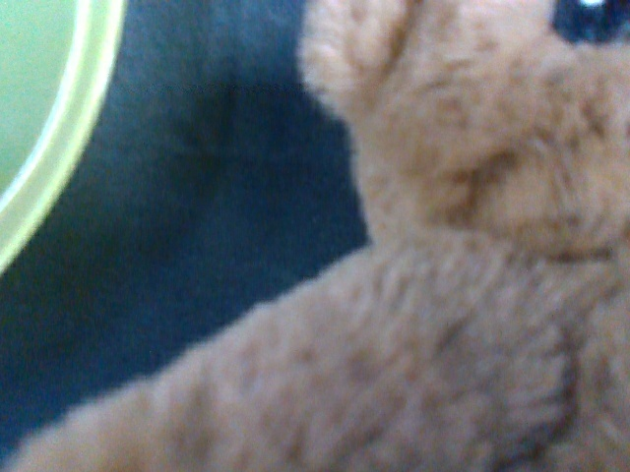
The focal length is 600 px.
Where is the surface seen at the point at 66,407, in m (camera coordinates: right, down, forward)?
(-0.054, 0.037, 0.132)

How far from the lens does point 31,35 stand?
0.426ft

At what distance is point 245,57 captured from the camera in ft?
0.426

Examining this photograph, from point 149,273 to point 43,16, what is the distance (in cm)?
6.0

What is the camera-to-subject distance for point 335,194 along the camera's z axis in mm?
130

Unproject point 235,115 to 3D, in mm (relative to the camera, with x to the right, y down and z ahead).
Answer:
(-17, -26, 130)

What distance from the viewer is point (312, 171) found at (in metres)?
0.130

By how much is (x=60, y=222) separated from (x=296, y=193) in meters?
0.052

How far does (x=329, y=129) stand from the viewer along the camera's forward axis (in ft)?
0.427

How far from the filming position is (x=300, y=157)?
130 mm

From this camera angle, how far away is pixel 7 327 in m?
0.132

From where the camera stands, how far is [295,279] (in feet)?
0.428

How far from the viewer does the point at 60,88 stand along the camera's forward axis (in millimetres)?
129

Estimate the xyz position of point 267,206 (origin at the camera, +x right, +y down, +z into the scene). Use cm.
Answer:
(-1.1, -0.7, 13.0)

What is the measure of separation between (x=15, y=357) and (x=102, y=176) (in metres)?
0.044

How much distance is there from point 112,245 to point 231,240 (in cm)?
2.6
